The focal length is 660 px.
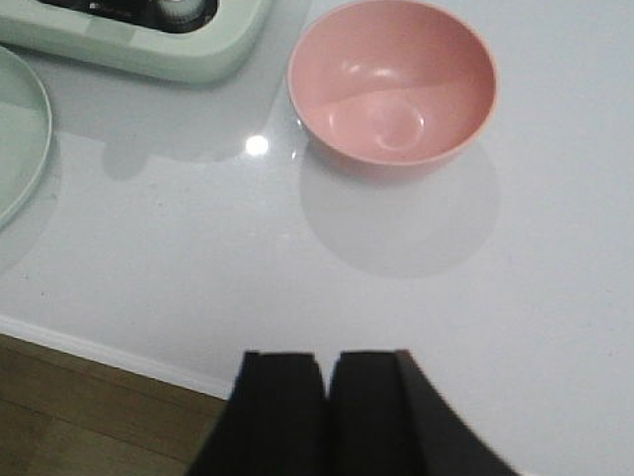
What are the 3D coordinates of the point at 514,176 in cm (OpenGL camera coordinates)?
(13.6, 4.3, -45.5)

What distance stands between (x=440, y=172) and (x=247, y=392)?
37.6 centimetres

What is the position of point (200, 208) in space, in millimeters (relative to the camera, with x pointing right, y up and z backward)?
(-78, 20, -442)

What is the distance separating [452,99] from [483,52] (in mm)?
37

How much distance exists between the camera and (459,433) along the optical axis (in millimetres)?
87

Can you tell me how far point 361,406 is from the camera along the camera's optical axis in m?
0.098

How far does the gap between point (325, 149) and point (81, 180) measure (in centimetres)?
17.1

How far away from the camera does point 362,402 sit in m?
0.098

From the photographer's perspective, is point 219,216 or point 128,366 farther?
point 219,216

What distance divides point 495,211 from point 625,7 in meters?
0.219

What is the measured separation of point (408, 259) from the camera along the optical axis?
42.8 centimetres

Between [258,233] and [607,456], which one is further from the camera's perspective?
[258,233]

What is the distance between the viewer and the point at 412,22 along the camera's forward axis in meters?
0.470

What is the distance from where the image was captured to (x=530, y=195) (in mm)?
449

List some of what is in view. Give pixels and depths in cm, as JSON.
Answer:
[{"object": "pink bowl", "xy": [393, 82], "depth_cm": 46.9}]

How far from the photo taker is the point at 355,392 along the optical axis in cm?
10.1

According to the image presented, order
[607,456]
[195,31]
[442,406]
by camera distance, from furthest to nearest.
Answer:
[195,31]
[607,456]
[442,406]

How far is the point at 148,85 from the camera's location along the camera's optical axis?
0.484 m
